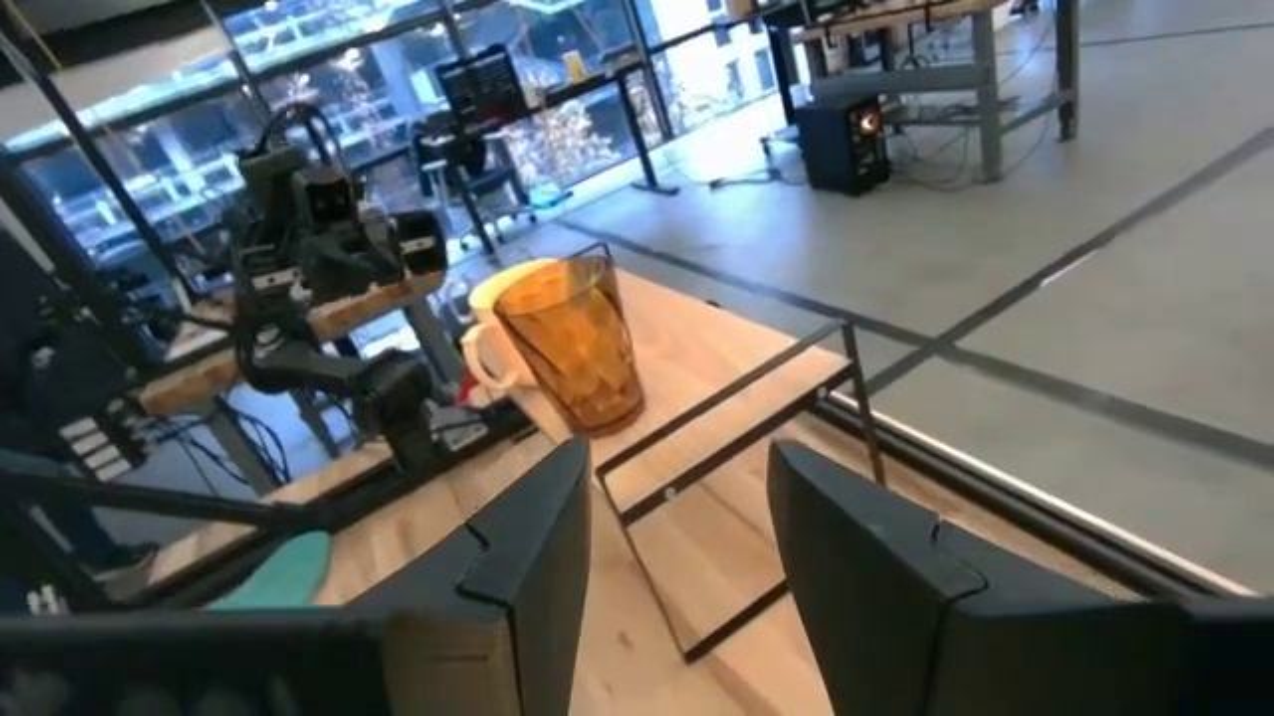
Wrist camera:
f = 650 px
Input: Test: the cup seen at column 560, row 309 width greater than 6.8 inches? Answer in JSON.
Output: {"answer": false}
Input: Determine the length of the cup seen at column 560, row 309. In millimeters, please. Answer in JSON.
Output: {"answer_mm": 135}
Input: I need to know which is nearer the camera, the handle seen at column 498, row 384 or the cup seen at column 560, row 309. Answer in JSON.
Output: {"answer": "cup"}
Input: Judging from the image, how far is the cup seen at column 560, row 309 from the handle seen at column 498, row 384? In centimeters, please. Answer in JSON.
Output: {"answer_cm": 14.4}
